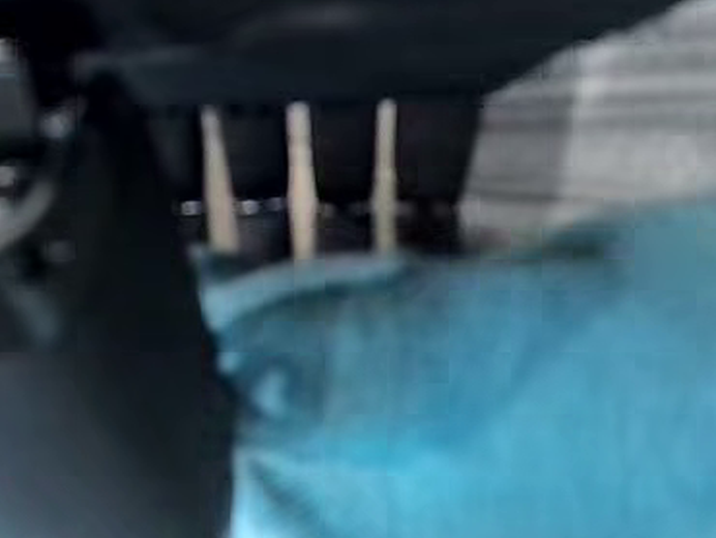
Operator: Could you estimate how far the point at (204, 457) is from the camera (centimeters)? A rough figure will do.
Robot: Roughly 10 cm from the viewpoint.
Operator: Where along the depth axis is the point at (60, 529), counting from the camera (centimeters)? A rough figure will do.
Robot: About 9 cm from the camera.
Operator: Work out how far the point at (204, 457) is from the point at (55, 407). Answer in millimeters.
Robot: Straight line: 29 mm.
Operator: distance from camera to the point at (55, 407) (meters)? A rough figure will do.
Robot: I'd say 0.08 m.
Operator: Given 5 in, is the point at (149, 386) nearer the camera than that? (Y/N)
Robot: Y
